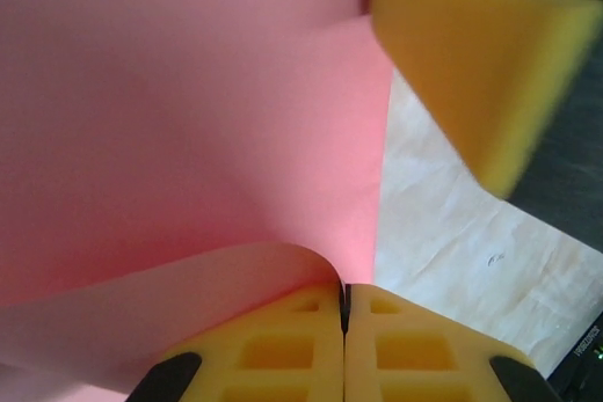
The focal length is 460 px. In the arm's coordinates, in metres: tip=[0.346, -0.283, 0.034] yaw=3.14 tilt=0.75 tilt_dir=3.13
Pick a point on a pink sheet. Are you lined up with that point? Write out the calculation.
Pink sheet: pixel (183, 70)
Going straight down, the gripper lands at: (292, 262)
Offset right in the picture ≈ -0.017 m
Offset up in the picture ≈ 0.050 m
Picture right, in the arm's axes = (cos(yaw), sin(yaw)) = (cos(3.14), sin(3.14)) = (-1.000, 0.002)
Picture up, in the arm's axes = (-sin(yaw), cos(yaw)) = (-0.002, -1.000)
Move = offset right · picture right + offset up · picture up = -0.017 · (-1.000, 0.002) + 0.050 · (-0.002, -1.000) = (0.017, -0.050) m
New position = tip + move = (0.346, -0.283) + (0.017, -0.050) = (0.363, -0.333) m
Distance to move = √(0.017² + (-0.050)²) = 0.053 m
Lined up (within 0.02 m)? 0.053 ≥ 0.02, so no
